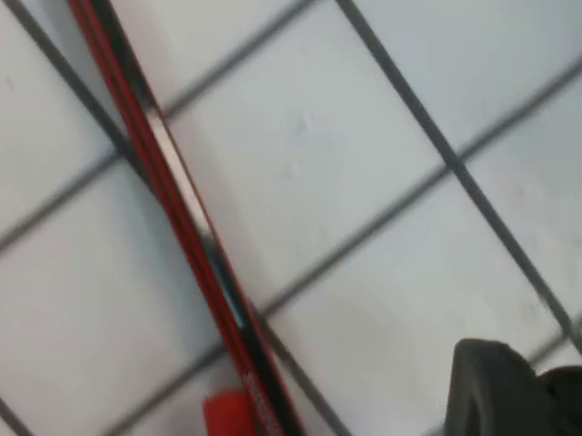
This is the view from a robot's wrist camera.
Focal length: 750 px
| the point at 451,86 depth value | 14.7 centimetres. |
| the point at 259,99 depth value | 14.3 centimetres. |
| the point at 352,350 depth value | 14.9 centimetres. |
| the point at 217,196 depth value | 14.3 centimetres. |
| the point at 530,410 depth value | 9.2 centimetres. |
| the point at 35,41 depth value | 13.7 centimetres. |
